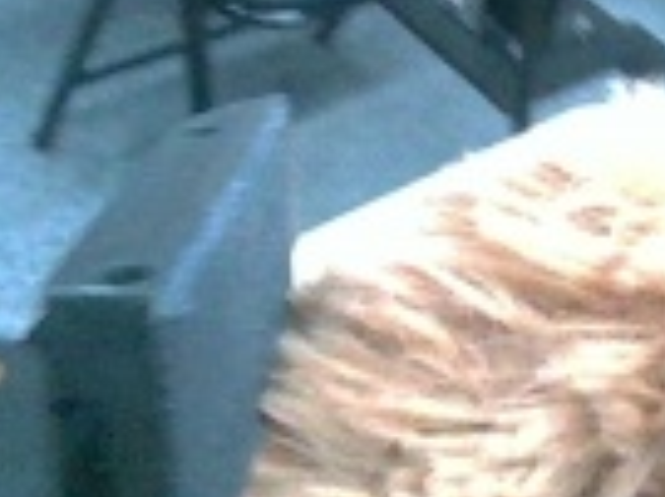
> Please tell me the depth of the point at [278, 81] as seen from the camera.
4.7 ft.
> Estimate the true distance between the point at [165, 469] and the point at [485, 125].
4.4 ft.
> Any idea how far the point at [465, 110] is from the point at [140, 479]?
4.5 ft.
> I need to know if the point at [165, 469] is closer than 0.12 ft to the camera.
No.
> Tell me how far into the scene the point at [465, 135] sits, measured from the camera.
4.6 ft.
